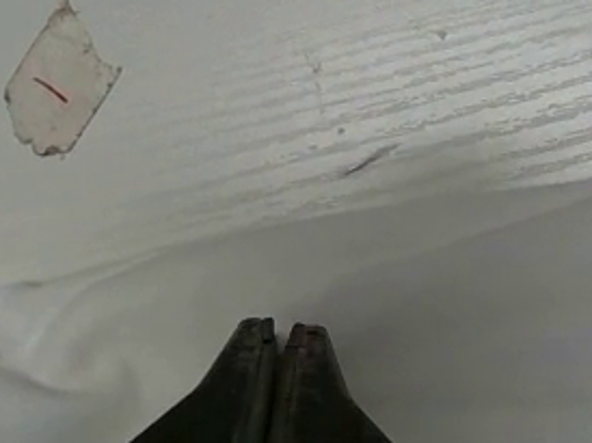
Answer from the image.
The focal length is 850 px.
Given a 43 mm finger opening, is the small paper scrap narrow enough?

Yep

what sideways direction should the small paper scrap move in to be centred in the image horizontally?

right

